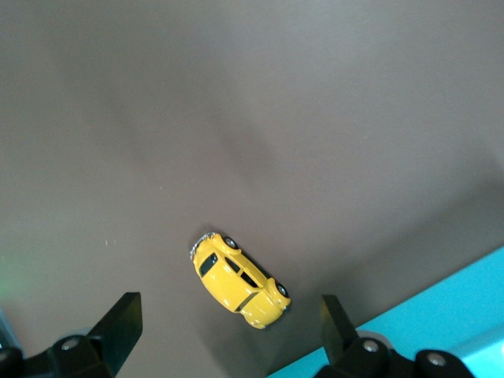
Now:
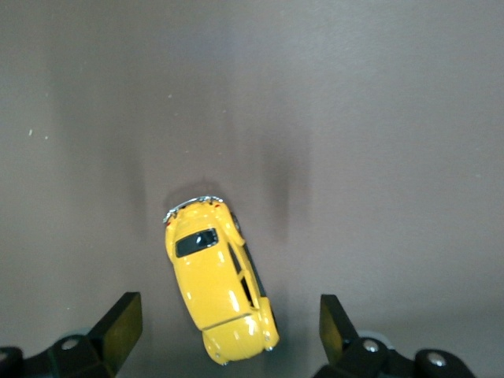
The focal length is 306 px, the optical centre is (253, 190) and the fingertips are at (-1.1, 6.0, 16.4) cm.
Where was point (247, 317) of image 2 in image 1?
[259, 294]
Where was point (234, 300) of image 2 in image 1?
[244, 287]
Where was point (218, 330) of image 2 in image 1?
[246, 308]
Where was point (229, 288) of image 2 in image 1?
[236, 282]
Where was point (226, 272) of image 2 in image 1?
[230, 274]
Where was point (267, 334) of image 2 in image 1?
[279, 300]
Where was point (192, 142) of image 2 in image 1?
[185, 207]
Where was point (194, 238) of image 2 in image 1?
[206, 262]
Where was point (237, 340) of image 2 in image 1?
[261, 310]
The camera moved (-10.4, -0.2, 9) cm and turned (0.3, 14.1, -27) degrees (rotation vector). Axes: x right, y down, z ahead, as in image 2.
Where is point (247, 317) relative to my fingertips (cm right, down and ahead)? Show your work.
In image 1: (259, 294)
Lens distortion: small
Corrected for the turn = (259, 294) rotated by (-0.3, -14.1, 27) degrees = (134, 273)
Shift in x = 134 - 247 = -113 px
Pixels from centre = 134 - 253 = -119 px
Depth = (focal length · move right - pixels from centre · move ahead) / shift = (306 · (-10.4) - (-119) · 9) / (-113) = (-3182.4 - (-1071)) / (-113) = -2111.4 / (-113) = 18.7 cm
Right of the camera = (x - centre x) · depth / focal length = (247 - 253) · 18.7 / 306 = -0.4 cm
Down from the camera = (y - centre y) · depth / focal length = (317 - 190) · 18.7 / 306 = 7.8 cm
From the fingertips = (right, down, depth) - fingertips = (-0.4, 7.8, 18.7) - (-1.1, 6.0, 16.4) = (0.7, 1.8, 2.3) cm
Between the fingers? no
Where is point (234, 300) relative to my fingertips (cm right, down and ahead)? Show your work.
In image 1: (244, 287)
Lens distortion: small
Corrected for the turn = (244, 287) rotated by (-0.3, -14.1, 27) degrees = (122, 261)
Shift in x = 122 - 234 = -112 px
Pixels from centre = 122 - 253 = -131 px
Depth = (focal length · move right - pixels from centre · move ahead) / shift = (306 · (-10.4) - (-131) · 9) / (-112) = (-3182.4 - (-1179)) / (-112) = -2003.4 / (-112) = 17.9 cm
Right of the camera = (x - centre x) · depth / focal length = (234 - 253) · 17.9 / 306 = -1.1 cm
Down from the camera = (y - centre y) · depth / focal length = (300 - 190) · 17.9 / 306 = 6.4 cm
From the fingertips = (right, down, depth) - fingertips = (-1.1, 6.4, 17.9) - (-1.1, 6.0, 16.4) = (0.0, 0.4, 1.5) cm
Between the fingers? maybe
